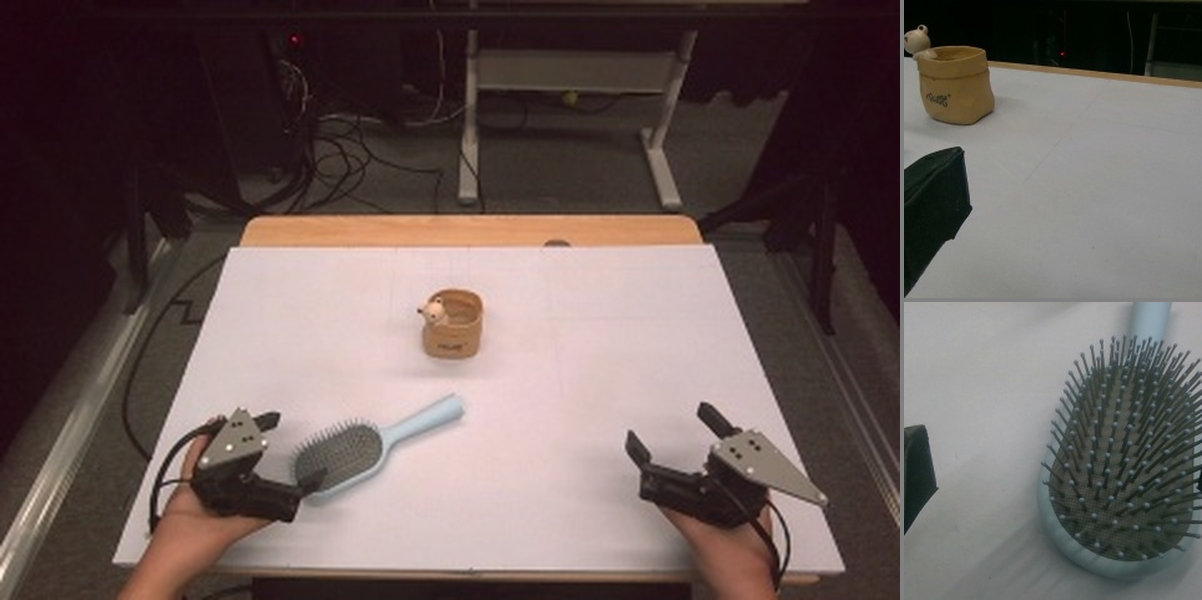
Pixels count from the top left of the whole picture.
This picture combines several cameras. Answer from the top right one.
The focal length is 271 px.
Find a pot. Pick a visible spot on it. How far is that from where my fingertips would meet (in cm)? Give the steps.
Where the fingertips would meet: pixel (1098, 164), depth ~ 11.2 cm
Pot: pixel (956, 85), depth ~ 29.5 cm
Ahead = object depth - fingertip depth = 29.5 - 11.2 = 18.3 cm
Right of the fingertips ~ -14.1 cm
Down from the fingertips ~ -7.6 cm
Total distance = sqrt(ahead**2 + right**2 + down**2) = sqrt(18.3**2 + (-14.1)**2 + (-7.6)**2) = 24.3 cm
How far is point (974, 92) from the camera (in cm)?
30.9
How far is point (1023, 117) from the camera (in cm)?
33.8
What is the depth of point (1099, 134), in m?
0.300
